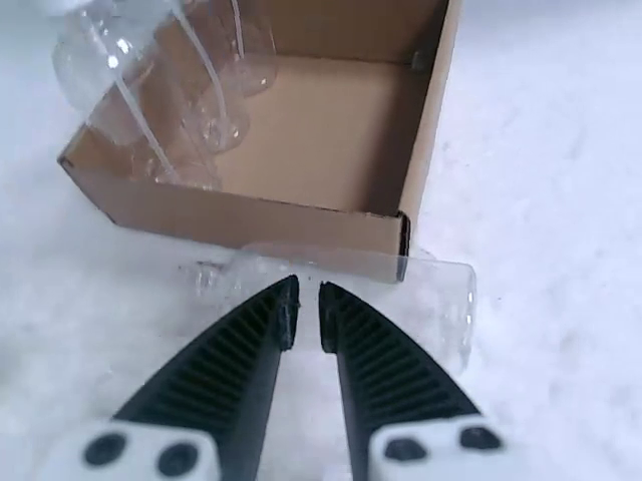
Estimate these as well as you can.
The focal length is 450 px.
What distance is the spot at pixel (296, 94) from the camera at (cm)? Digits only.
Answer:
31
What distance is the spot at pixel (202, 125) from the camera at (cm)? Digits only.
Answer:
28
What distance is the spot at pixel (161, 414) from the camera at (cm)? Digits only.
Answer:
8
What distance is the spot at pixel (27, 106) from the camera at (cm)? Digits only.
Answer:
35
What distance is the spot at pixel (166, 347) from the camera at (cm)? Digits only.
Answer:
21
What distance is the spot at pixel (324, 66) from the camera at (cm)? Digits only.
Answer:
32
